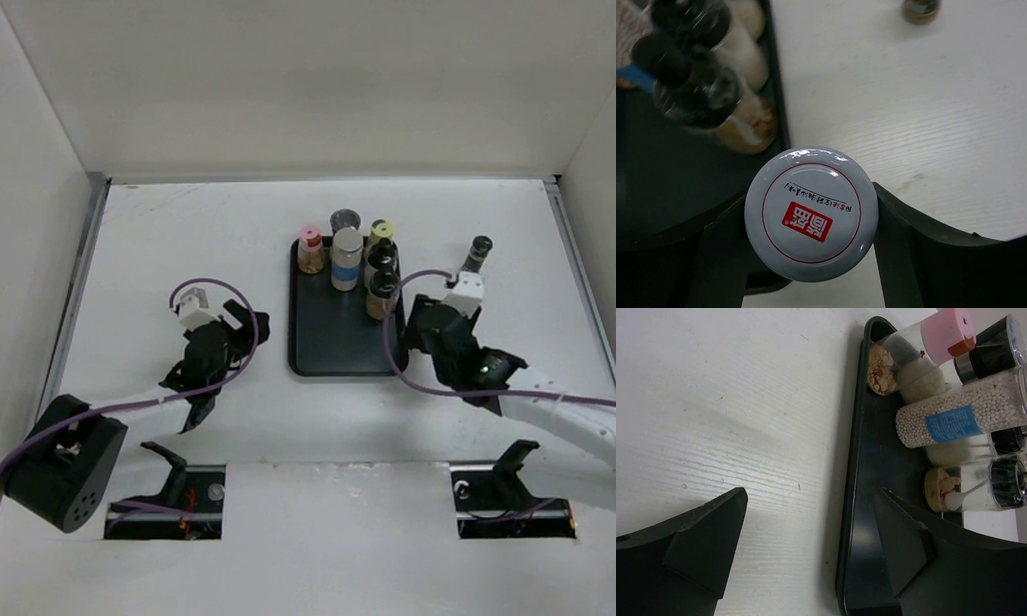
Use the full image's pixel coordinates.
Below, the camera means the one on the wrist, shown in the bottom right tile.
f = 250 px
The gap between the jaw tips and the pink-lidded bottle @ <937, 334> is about 20.2 centimetres.
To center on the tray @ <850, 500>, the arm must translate right.
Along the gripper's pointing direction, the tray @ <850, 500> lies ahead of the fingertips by 4.1 centimetres.
